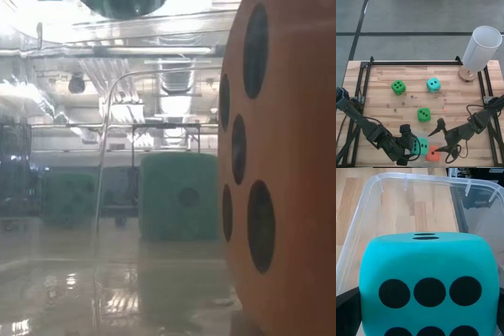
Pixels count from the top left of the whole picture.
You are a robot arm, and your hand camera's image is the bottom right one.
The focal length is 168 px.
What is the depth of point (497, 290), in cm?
8.8
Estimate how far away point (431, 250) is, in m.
0.09
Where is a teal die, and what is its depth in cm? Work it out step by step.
Position in the image: (429, 297)
Edge pixels: (361, 292), (498, 292)
Span in the image = 498 - 361 = 137 px
Actual span ≈ 7.3 cm
Depth = focal length × actual span / span in the image = 168 × 7.3 / 137 = 9.0 cm
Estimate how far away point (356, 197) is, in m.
0.41
